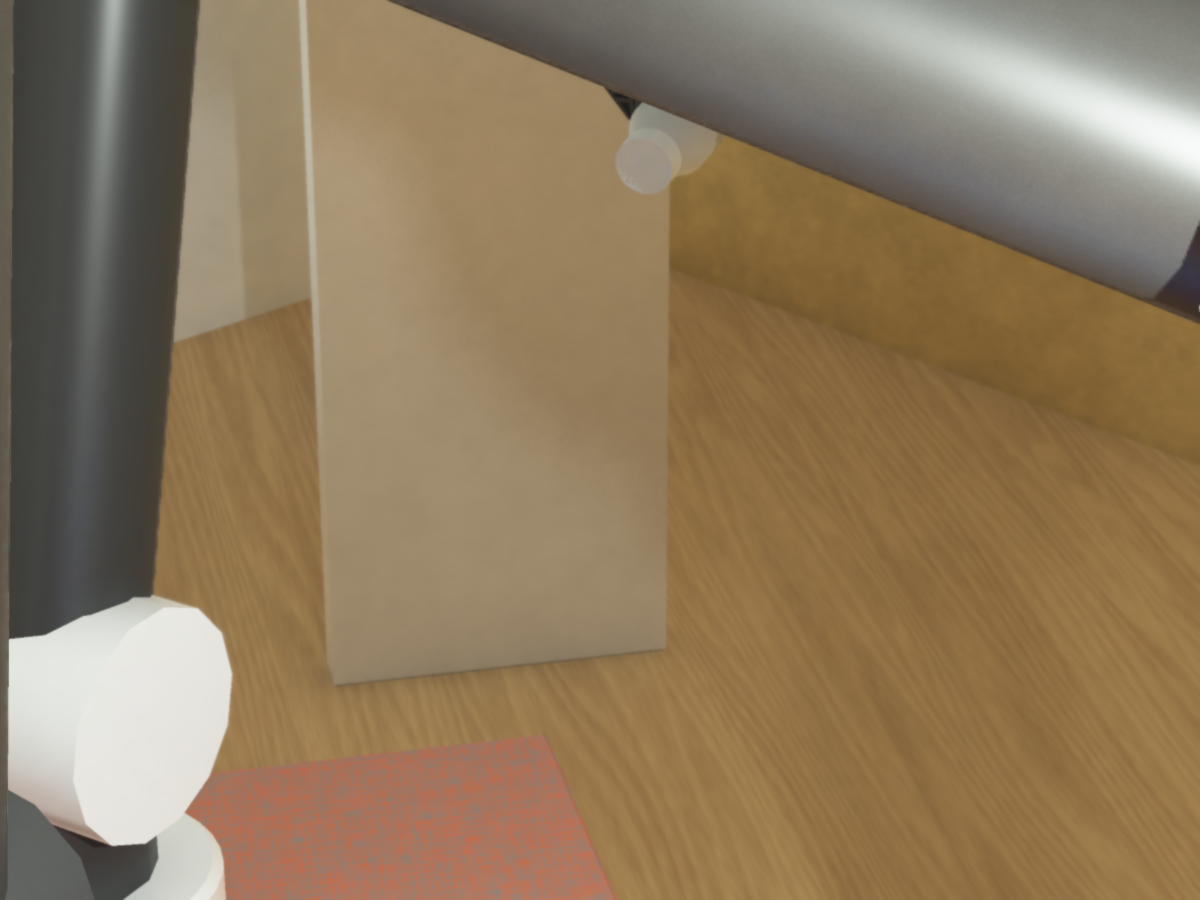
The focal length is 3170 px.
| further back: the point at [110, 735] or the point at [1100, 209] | the point at [110, 735] |
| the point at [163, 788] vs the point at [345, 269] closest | the point at [163, 788] |
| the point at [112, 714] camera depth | 1.21 m |
